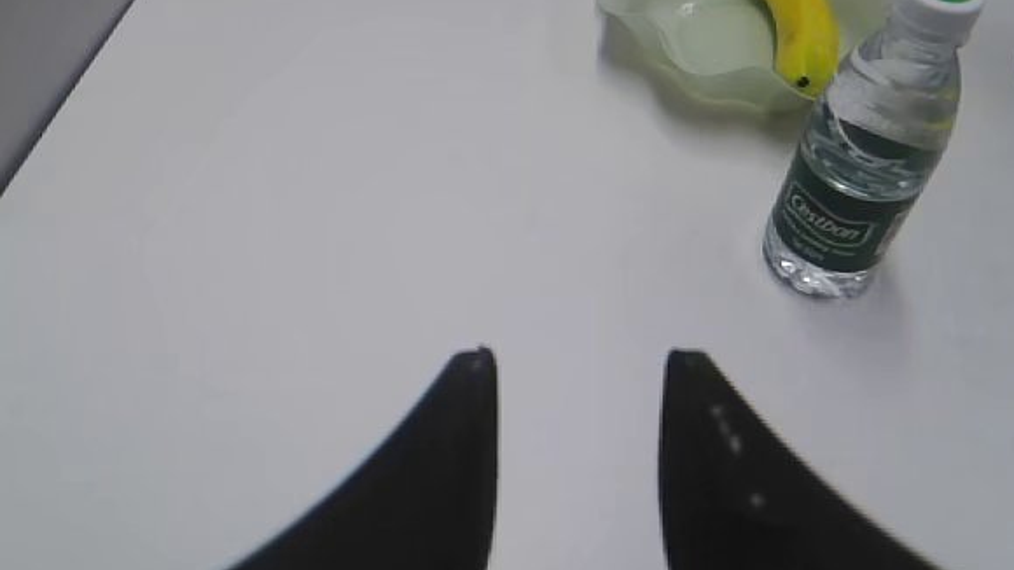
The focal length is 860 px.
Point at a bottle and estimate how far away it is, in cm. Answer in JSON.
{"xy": [883, 118], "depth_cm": 35.4}
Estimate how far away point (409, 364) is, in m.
0.396
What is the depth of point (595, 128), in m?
0.510
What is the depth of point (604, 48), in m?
0.562
